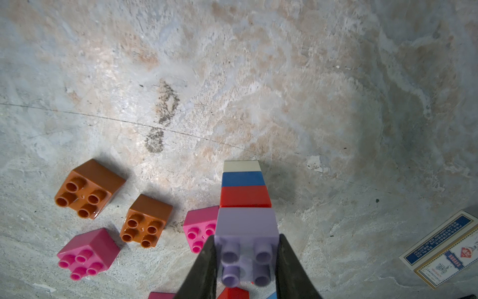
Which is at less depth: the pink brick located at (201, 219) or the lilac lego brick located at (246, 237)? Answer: The lilac lego brick.
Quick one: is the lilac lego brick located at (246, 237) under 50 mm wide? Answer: Yes.
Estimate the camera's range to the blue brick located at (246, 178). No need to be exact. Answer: 125 mm.
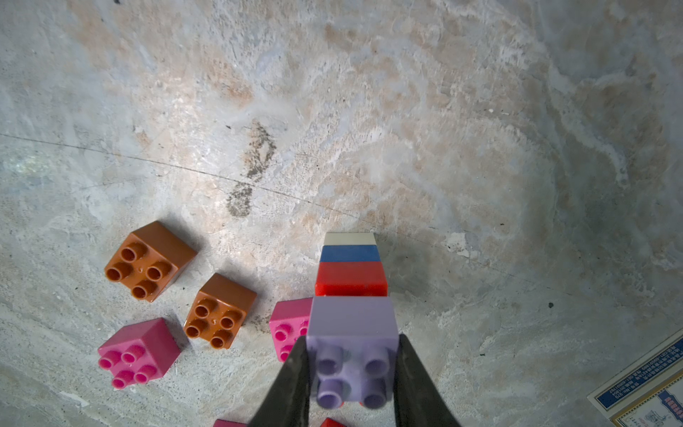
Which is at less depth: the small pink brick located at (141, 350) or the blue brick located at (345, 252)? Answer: The blue brick.
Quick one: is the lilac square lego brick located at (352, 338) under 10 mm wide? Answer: No.
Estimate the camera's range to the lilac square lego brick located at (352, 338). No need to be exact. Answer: 81 mm.
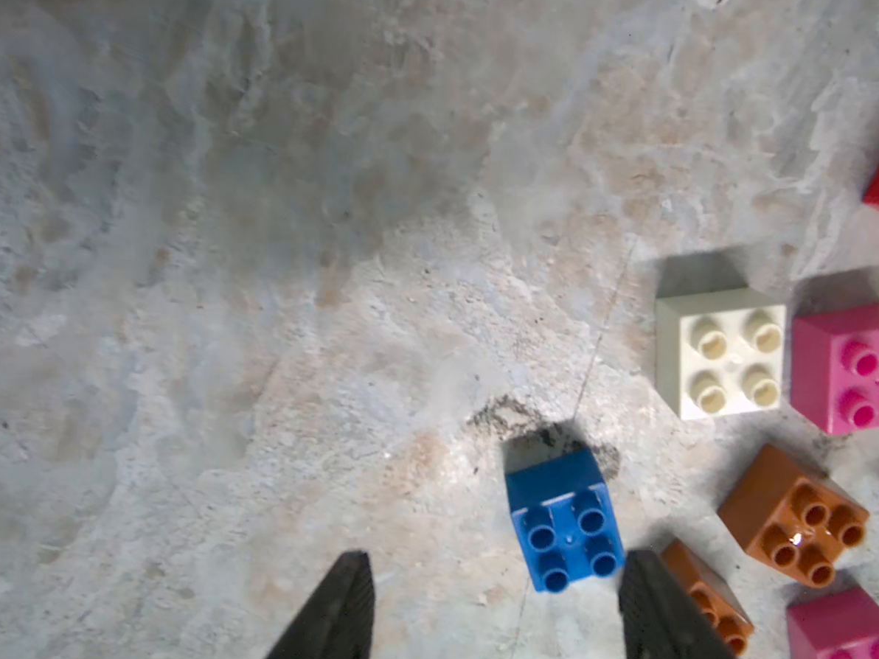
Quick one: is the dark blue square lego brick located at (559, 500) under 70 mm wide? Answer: Yes.
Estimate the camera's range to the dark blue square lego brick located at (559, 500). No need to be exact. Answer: 160 mm.
